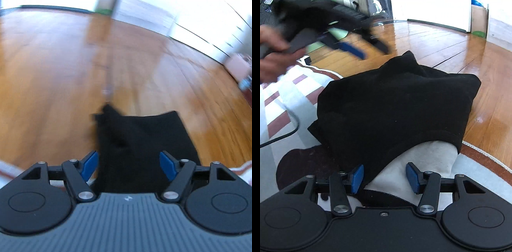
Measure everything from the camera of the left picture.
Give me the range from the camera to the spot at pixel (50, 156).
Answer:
224 mm
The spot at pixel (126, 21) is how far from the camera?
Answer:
801 mm
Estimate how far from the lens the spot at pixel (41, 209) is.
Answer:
46 mm
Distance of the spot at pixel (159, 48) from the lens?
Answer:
609 mm
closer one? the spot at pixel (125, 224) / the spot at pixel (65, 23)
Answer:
the spot at pixel (125, 224)
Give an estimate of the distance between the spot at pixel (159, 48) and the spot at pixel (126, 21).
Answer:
422 mm
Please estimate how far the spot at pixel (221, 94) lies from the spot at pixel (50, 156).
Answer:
684 mm
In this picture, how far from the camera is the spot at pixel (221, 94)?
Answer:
550 mm
